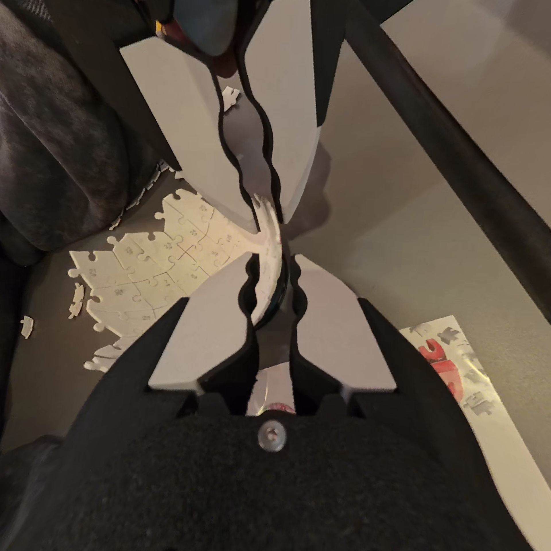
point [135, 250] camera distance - 18.2 cm.
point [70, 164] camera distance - 21.2 cm.
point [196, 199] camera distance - 18.4 cm.
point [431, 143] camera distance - 15.3 cm.
